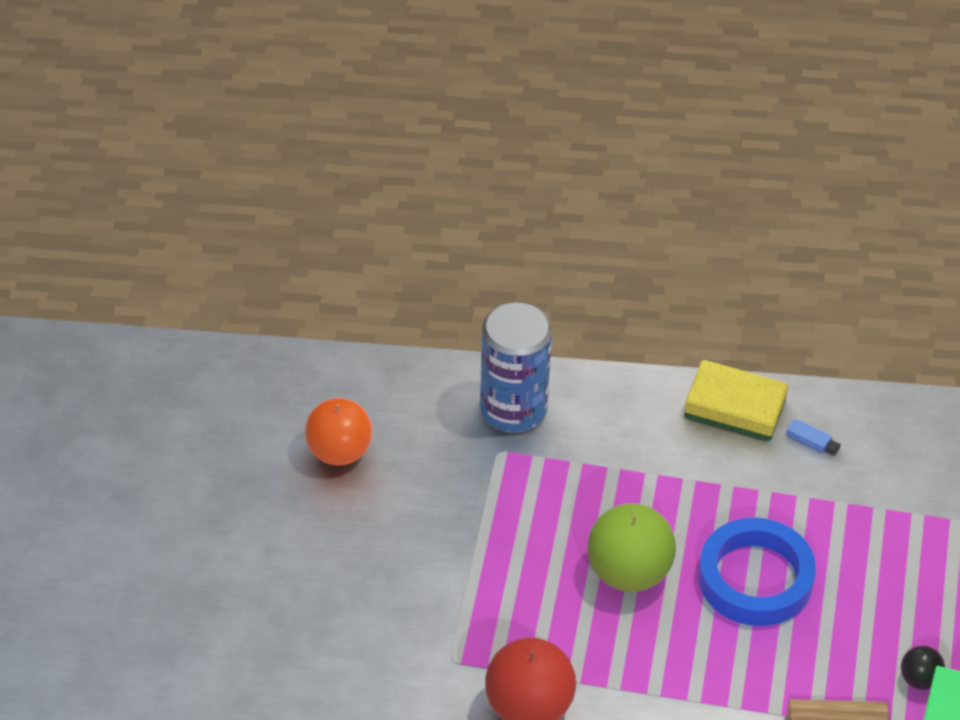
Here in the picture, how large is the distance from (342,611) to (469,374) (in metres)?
0.31

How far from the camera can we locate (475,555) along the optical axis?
103.85 inches

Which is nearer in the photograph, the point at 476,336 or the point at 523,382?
the point at 523,382

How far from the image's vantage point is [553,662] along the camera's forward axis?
97.49 inches

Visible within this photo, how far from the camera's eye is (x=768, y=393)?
8.996 feet

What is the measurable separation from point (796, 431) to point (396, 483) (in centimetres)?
38.9

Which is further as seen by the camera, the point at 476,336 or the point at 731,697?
the point at 476,336

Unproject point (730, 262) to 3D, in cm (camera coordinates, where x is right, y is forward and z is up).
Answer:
(35.5, 402.0, 13.8)

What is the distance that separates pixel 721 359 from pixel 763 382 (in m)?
1.15

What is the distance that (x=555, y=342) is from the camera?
391.5cm

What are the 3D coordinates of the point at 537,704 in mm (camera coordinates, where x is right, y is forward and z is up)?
(50, 2465, -300)

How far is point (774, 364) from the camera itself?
389.7cm

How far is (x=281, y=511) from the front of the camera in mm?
2668

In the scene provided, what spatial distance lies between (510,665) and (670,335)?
1504 millimetres

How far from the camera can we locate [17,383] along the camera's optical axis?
2764 mm

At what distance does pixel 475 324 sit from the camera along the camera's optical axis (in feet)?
12.91

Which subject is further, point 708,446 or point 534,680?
point 708,446
